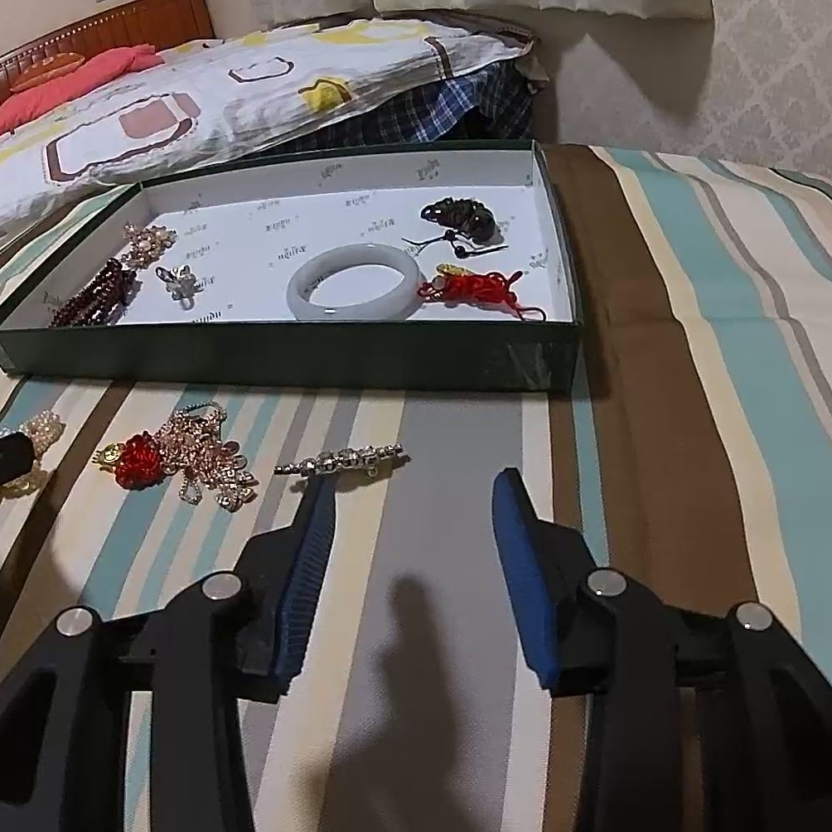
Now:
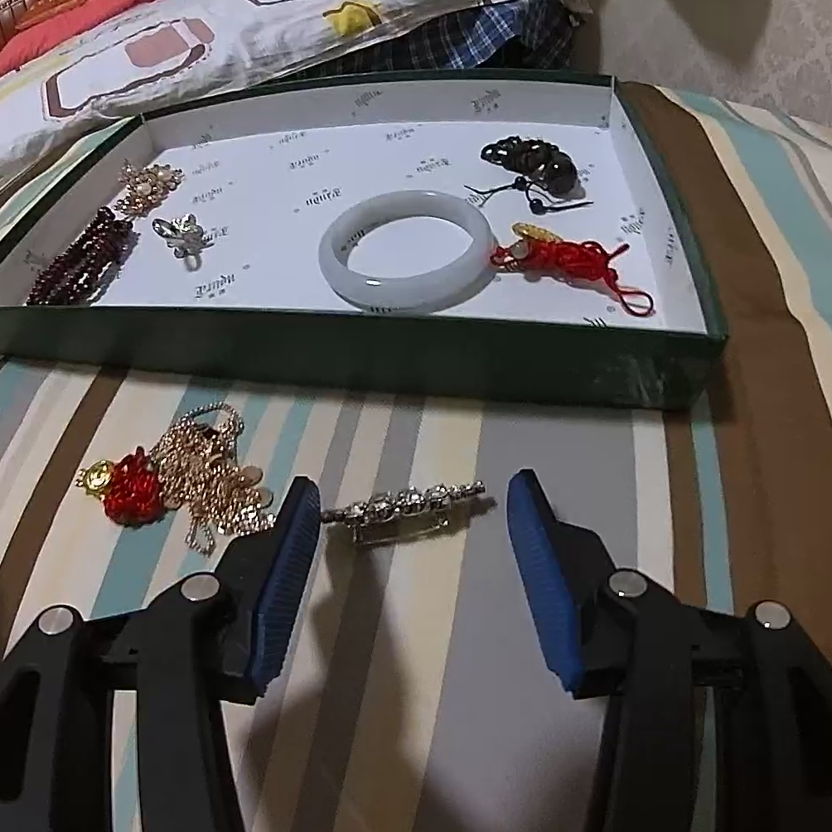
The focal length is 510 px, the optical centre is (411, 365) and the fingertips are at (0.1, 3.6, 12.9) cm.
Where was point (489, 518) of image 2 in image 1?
[405, 469]
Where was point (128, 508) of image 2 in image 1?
[134, 473]
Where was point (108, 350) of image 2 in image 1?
[118, 366]
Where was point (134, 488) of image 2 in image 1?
[140, 458]
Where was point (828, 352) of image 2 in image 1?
[707, 346]
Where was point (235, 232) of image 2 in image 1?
[221, 280]
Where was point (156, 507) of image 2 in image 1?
[157, 473]
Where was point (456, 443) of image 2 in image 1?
[384, 418]
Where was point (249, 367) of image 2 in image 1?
[231, 374]
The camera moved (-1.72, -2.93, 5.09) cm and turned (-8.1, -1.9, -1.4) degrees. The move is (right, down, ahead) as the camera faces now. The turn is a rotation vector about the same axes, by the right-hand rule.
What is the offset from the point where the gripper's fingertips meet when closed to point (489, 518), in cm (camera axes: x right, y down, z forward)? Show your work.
Match in image 1: (405, 469)
Lens distortion: small
Without the rotation = (405, 469) rotated by (8.1, 1.9, 1.4) degrees = (420, 396)
Shift in y = 396 - 518 = -122 px
Pixels from centre = 396 - 365 = 31 px
Depth = (focal length · move down - pixels from centre · move ahead) / shift = (510 · (-2.93) - 31 · 5.09) / (-122) = (-1494.3 - 157.79) / (-122) = -1652.09 / (-122) = 13.5 cm
Right of the camera ≈ 2.1 cm
Down from the camera ≈ 4.2 cm
From the fingertips = (right, down, depth) - fingertips = (2.1, 4.2, 13.5) - (0.1, 3.6, 12.9) = (2.0, 0.6, 0.6) cm
Between the fingers? maybe
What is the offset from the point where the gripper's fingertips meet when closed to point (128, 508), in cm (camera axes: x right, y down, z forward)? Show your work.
Match in image 1: (134, 473)
Lens distortion: significant, but it mostly cancels in the depth
Without the rotation = (134, 473) rotated by (8.1, 1.9, 1.4) degrees = (159, 392)
Shift in y = 392 - 508 = -116 px
Pixels from centre = 392 - 365 = 27 px
Depth = (focal length · move down - pixels from centre · move ahead) / shift = (510 · (-2.93) - 27 · 5.09) / (-116) = (-1494.3 - 137.43) / (-116) = -1631.73 / (-116) = 14.1 cm
Right of the camera ≈ -9.1 cm
Down from the camera ≈ 4.6 cm
From the fingertips = (right, down, depth) - fingertips = (-9.1, 4.6, 14.1) - (0.1, 3.6, 12.9) = (-9.2, 1.0, 1.2) cm
Between the fingers? no
